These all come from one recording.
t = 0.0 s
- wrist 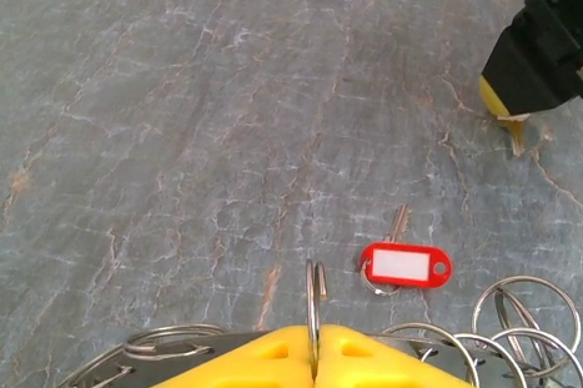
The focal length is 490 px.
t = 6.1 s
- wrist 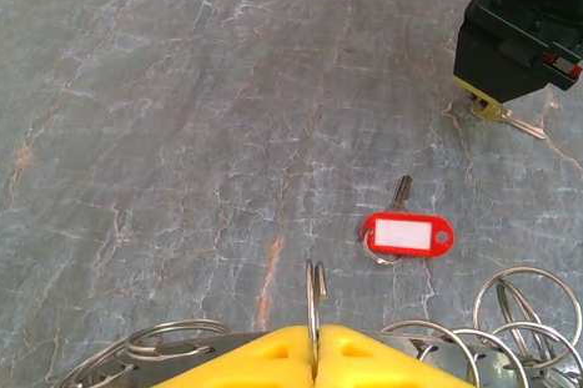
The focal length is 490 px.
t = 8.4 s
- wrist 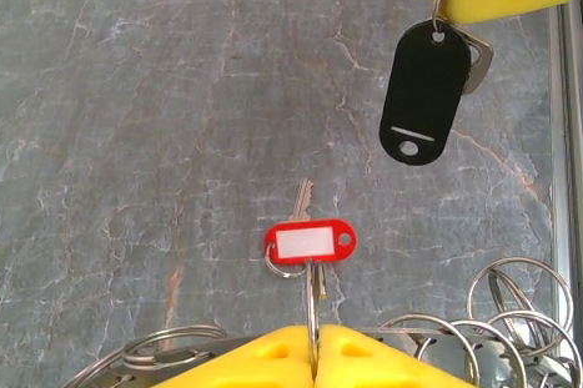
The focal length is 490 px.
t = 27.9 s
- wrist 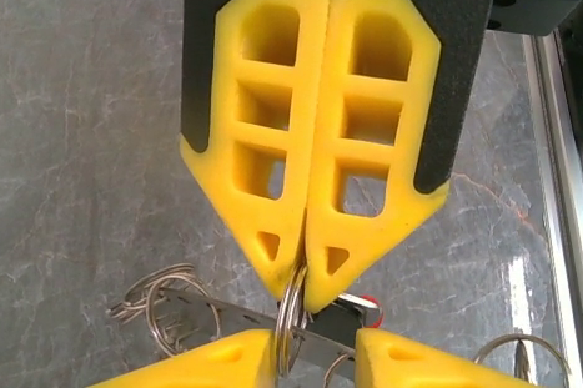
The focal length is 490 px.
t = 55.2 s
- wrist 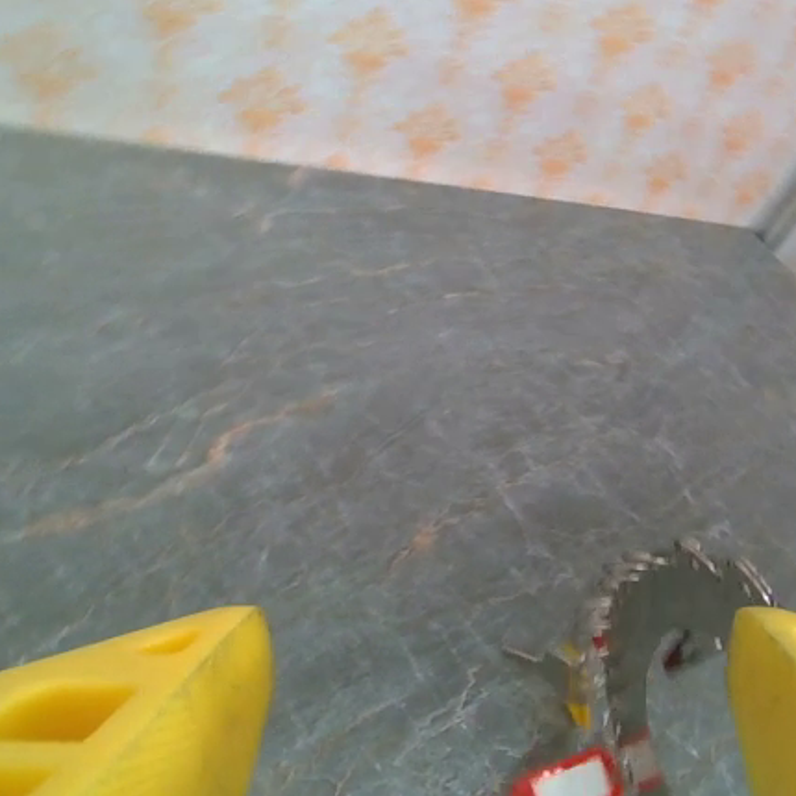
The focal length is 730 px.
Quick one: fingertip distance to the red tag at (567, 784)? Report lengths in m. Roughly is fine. From the fingertips, the distance to the red tag at (567, 784) comes to 0.22 meters.
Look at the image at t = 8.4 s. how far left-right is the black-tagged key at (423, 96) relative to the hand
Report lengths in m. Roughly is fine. To be in line with the black-tagged key at (423, 96), the fingertips should slide 0.03 meters to the right.
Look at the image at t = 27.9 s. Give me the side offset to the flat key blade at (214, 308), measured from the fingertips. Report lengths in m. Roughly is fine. In the left-right direction, the flat key blade at (214, 308) is displaced from the claw by 0.06 meters to the left.
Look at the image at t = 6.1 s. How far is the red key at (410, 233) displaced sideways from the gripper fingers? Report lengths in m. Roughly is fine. The off-center distance of the red key at (410, 233) from the gripper centerline is 0.05 meters to the right.
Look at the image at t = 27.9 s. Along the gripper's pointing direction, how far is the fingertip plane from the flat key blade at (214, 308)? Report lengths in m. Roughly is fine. Ignoring sideways offset, the flat key blade at (214, 308) is ahead of the fingertips along the gripper's pointing direction by 0.15 meters.
